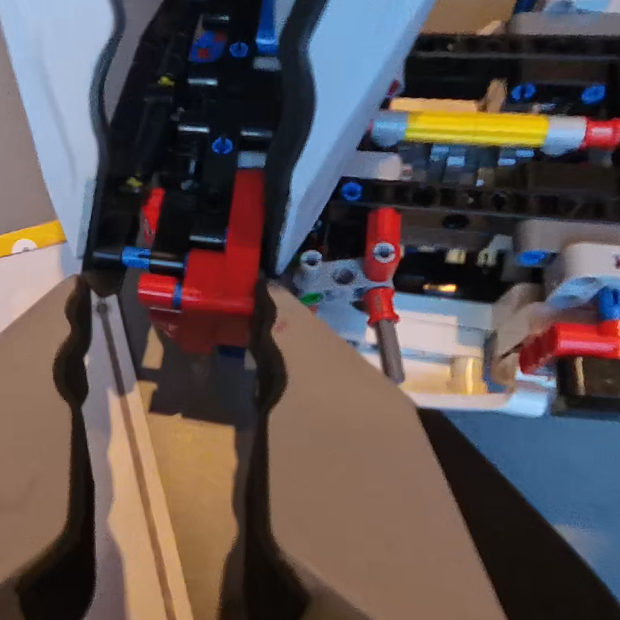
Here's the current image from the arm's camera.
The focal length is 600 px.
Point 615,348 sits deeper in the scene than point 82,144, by 1.1 inches.
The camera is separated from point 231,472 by 6.7 inches.
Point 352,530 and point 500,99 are 5.2 inches apart.
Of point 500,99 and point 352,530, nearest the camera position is point 352,530.
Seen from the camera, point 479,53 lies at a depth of 6.6 inches.
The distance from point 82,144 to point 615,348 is 4.6 inches.
